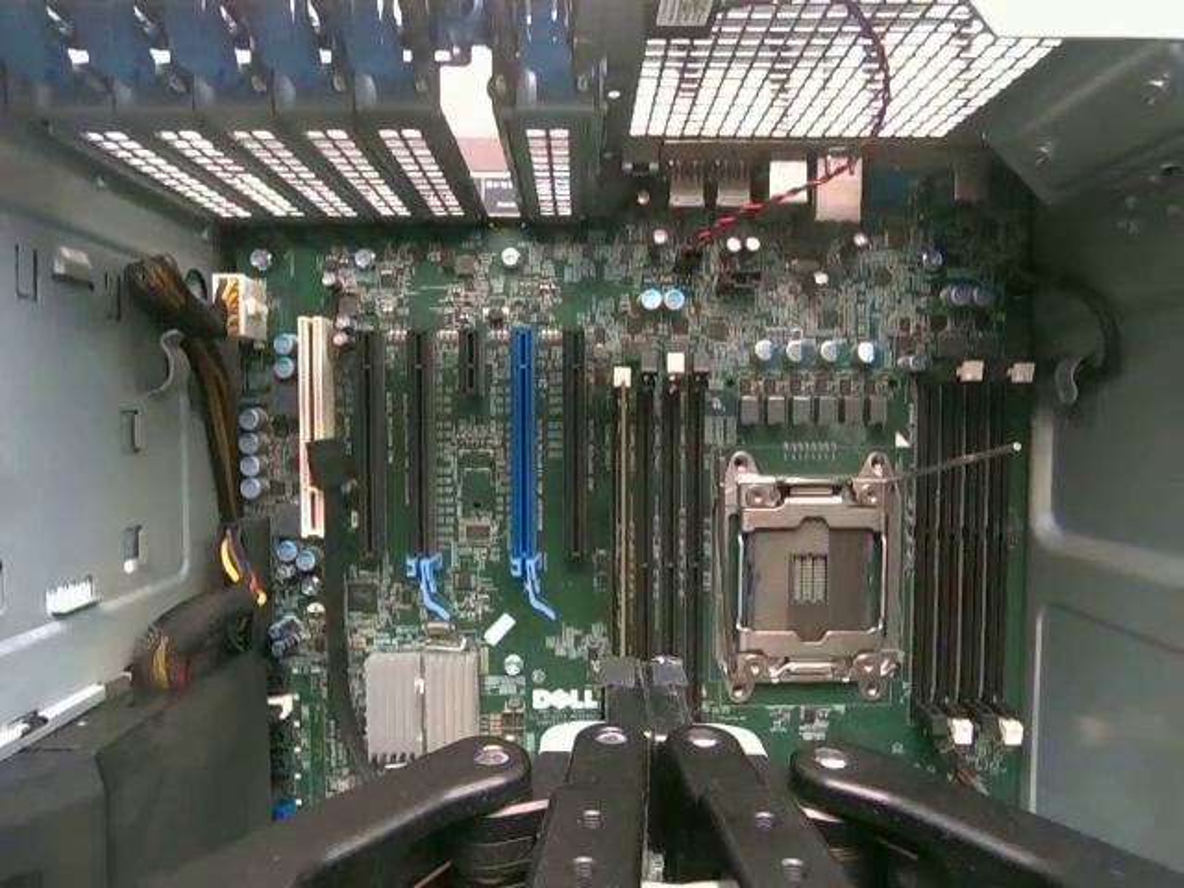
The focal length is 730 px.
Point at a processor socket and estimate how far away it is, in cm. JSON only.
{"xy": [807, 546], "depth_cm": 30.2}
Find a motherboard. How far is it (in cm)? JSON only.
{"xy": [642, 439], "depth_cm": 30.1}
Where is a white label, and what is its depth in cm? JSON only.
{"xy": [578, 702], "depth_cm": 30.6}
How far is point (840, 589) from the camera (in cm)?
30.3
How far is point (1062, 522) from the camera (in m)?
0.29
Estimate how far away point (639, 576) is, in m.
0.30
